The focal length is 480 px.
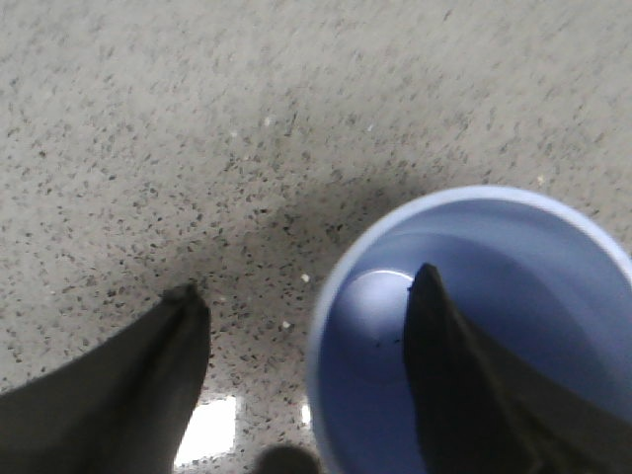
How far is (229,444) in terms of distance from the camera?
19.4 cm

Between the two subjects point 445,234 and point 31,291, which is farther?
point 31,291

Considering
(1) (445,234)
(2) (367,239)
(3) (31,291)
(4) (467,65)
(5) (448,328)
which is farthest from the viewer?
(4) (467,65)

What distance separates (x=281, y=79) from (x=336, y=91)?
0.025 metres

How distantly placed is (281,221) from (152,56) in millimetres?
94

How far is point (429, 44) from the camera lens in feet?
0.746

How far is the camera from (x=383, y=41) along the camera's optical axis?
226 millimetres

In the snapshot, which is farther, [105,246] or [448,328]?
[105,246]

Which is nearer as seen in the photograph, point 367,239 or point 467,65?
point 367,239

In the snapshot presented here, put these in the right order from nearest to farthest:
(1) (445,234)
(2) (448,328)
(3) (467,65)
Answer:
(2) (448,328) < (1) (445,234) < (3) (467,65)

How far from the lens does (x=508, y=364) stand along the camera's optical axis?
8.2cm

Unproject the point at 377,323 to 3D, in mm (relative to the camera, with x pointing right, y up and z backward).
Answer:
(26, -46, -205)

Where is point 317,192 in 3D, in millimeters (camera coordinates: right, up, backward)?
(0, 10, -213)

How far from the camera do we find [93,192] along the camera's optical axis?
0.675 ft

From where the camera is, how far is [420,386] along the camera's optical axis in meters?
0.109

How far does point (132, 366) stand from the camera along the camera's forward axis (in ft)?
0.252

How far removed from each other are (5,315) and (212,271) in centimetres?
8.3

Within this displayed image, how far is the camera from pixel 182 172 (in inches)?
8.26

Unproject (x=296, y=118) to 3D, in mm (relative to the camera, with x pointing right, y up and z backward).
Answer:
(-9, 43, -217)

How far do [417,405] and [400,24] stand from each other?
178 millimetres

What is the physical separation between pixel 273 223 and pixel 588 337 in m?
0.125

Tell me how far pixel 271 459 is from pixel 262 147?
5.07 inches

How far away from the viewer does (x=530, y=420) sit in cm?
6.9
